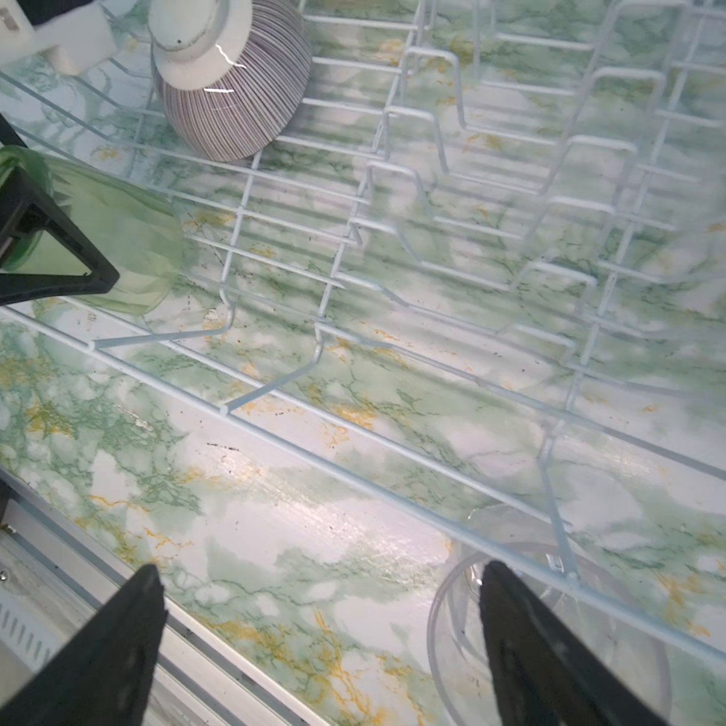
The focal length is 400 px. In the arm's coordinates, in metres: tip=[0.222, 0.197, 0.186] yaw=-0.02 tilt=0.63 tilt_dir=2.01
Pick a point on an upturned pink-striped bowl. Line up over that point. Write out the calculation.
Upturned pink-striped bowl: at (235, 94)
Spot straight below the gripper: (399, 459)
Gap right in the picture ≈ -0.087 m
Gap up in the picture ≈ 0.207 m
Picture right, in the arm's axes = (cos(yaw), sin(yaw)) = (cos(-0.02), sin(-0.02)) = (1.000, -0.020)
Picture up, in the arm's axes = (-sin(yaw), cos(yaw)) = (0.020, 1.000)
Move = gap right × picture right + gap up × picture up = -0.087 × (1.000, -0.020) + 0.207 × (0.020, 1.000) = (-0.083, 0.209) m
New position = tip + move = (0.222, 0.197) + (-0.083, 0.209) = (0.139, 0.406) m
Length of the move = √((-0.083)² + 0.209²) = 0.225 m
Lined up before moving (within 0.02 m)? 0.225 ≥ 0.02, so no
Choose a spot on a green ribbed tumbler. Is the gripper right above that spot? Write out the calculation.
Green ribbed tumbler: at (134, 251)
Spot straight below the gripper: (399, 459)
Gap right in the picture ≈ -0.158 m
Gap up in the picture ≈ 0.124 m
Picture right, in the arm's axes = (cos(yaw), sin(yaw)) = (cos(-0.02), sin(-0.02)) = (1.000, -0.020)
Picture up, in the arm's axes = (-sin(yaw), cos(yaw)) = (0.020, 1.000)
Move = gap right × picture right + gap up × picture up = -0.158 × (1.000, -0.020) + 0.124 × (0.020, 1.000) = (-0.156, 0.127) m
New position = tip + move = (0.222, 0.197) + (-0.156, 0.127) = (0.066, 0.324) m
Length of the move = √((-0.156)² + 0.127²) = 0.201 m
Lined up (within 0.02 m)? 0.201 ≥ 0.02, so no
